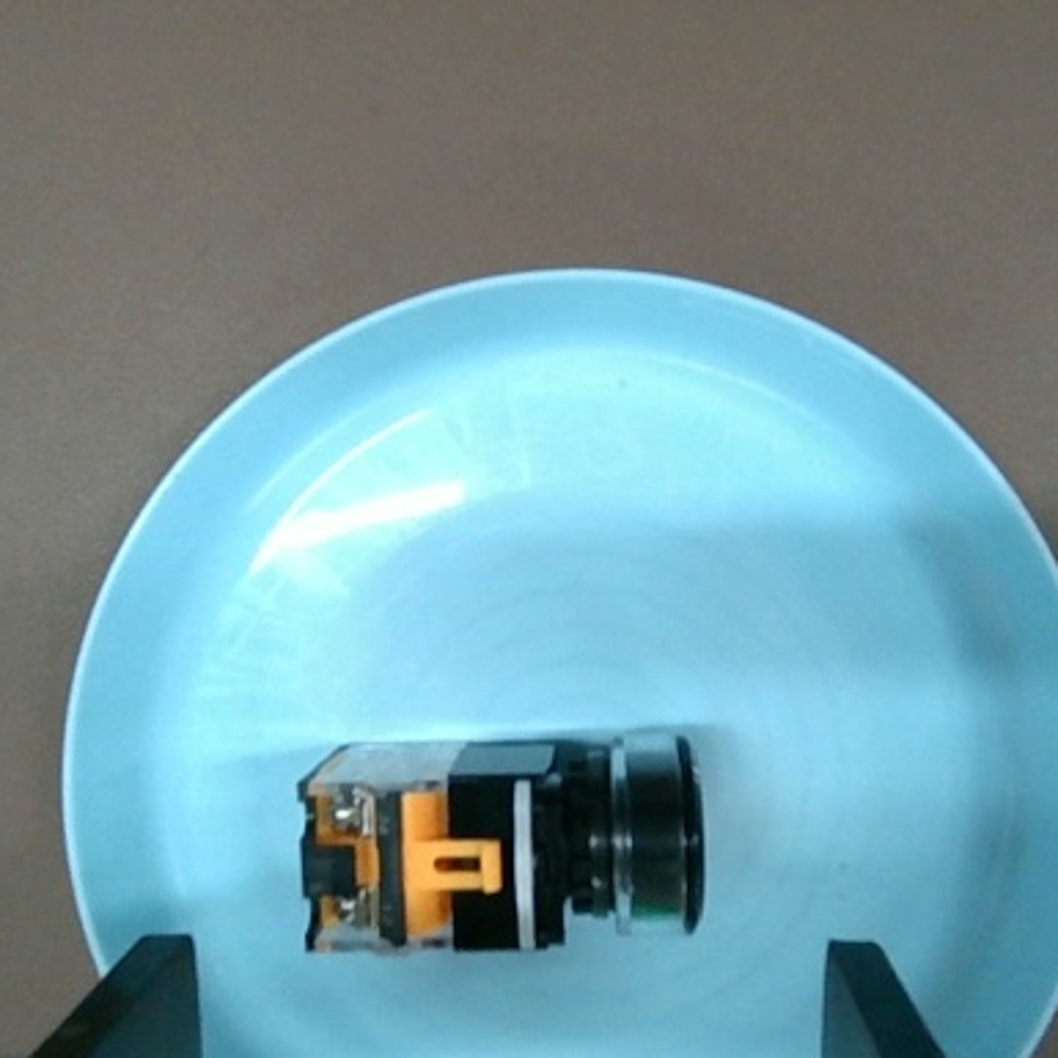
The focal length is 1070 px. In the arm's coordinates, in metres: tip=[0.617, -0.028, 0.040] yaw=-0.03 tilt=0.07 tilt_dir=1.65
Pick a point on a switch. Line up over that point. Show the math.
Switch: pixel (487, 856)
Spot straight below the gripper: (527, 908)
Gap right in the picture ~ -0.004 m
Gap up in the picture ~ 0.021 m
Picture right, in the arm's axes = (cos(yaw), sin(yaw)) = (cos(-0.03), sin(-0.03)) = (1.000, -0.030)
Picture up, in the arm's axes = (-sin(yaw), cos(yaw)) = (0.030, 1.000)
Move = gap right * picture right + gap up * picture up = -0.004 * (1.000, -0.030) + 0.021 * (0.030, 1.000) = (-0.003, 0.021) m
Goal = tip + move = (0.617, -0.028) + (-0.003, 0.021) = (0.614, -0.007) m
Distance to move = sqrt((-0.003)**2 + 0.021**2) = 0.021 m
Lined up before moving (within 0.02 m)? 0.021 >= 0.02, so no
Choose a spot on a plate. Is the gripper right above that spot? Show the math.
Plate: pixel (597, 534)
Spot straight below the gripper: (527, 908)
Gap right in the picture ~ 0.015 m
Gap up in the picture ~ 0.073 m
Picture right, in the arm's axes = (cos(yaw), sin(yaw)) = (cos(-0.03), sin(-0.03)) = (1.000, -0.030)
Picture up, in the arm's axes = (-sin(yaw), cos(yaw)) = (0.030, 1.000)
Move = gap right * picture right + gap up * picture up = 0.015 * (1.000, -0.030) + 0.073 * (0.030, 1.000) = (0.017, 0.073) m
Goal = tip + move = (0.617, -0.028) + (0.017, 0.073) = (0.634, 0.045) m
Distance to move = sqrt(0.017**2 + 0.073**2) = 0.075 m
Lined up (within 0.02 m)? 0.075 >= 0.02, so no
